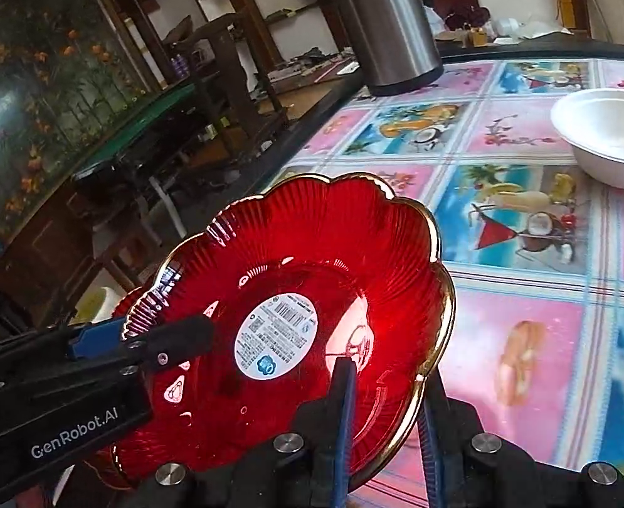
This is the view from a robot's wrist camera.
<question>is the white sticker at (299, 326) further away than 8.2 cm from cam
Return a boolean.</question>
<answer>true</answer>
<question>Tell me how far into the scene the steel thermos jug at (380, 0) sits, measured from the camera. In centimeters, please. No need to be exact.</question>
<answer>approx. 45 cm</answer>
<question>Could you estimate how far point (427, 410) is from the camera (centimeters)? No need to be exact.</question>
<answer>approx. 9 cm</answer>
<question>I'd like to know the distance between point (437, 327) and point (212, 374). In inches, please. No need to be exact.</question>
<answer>approx. 4 in</answer>
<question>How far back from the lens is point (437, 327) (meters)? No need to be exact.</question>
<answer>approx. 0.11 m</answer>
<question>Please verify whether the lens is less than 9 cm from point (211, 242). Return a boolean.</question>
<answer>false</answer>
